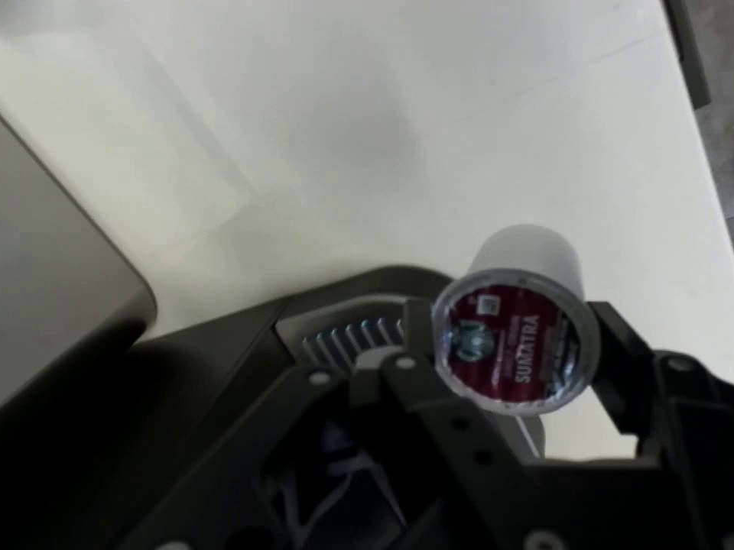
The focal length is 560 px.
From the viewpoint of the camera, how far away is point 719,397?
0.359ft

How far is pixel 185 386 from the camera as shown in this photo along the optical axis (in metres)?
0.329

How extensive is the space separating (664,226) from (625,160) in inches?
1.67

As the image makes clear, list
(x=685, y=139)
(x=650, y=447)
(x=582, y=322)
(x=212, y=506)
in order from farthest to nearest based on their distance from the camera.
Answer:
(x=685, y=139)
(x=582, y=322)
(x=650, y=447)
(x=212, y=506)

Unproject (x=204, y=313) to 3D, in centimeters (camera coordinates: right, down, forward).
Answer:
(-12.0, 2.9, 42.4)

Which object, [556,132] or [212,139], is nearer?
[556,132]

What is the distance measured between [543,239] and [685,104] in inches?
5.53

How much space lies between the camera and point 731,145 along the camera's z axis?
1.003m

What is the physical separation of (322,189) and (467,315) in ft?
0.671

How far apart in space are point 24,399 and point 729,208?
1.173 metres

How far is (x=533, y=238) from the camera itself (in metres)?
0.180

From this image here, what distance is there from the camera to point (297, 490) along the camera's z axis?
103 mm

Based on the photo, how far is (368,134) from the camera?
315 millimetres

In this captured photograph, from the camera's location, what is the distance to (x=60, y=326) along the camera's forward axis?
0.363m

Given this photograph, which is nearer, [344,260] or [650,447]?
[650,447]

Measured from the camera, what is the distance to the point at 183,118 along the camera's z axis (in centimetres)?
34.8

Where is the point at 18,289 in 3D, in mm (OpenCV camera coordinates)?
(-209, 9, 352)

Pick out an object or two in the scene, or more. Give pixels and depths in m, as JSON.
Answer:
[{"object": "coffee pod", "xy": [514, 356], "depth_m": 0.154}]
